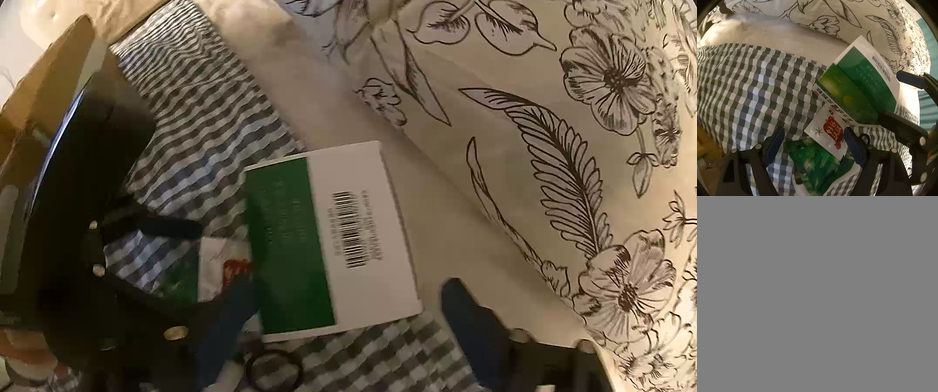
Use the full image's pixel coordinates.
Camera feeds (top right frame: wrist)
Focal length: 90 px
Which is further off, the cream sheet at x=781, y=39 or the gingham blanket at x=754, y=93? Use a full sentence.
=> Comparing how far the cream sheet at x=781, y=39 and the gingham blanket at x=754, y=93 are from the camera, the farther is the cream sheet.
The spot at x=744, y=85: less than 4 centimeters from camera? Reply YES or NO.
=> NO
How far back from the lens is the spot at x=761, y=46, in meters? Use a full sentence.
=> The estimated depth of the spot at x=761, y=46 from the camera is 0.106 meters.
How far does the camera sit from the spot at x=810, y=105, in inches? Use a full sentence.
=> The camera is separated from the spot at x=810, y=105 by 4.7 inches.
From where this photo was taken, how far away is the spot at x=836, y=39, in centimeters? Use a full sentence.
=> The distance from the camera to the spot at x=836, y=39 is 15.2 centimeters.
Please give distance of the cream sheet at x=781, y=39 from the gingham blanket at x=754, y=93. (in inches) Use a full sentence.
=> The direct distance between the cream sheet at x=781, y=39 and the gingham blanket at x=754, y=93 works out to 3.8 inches.
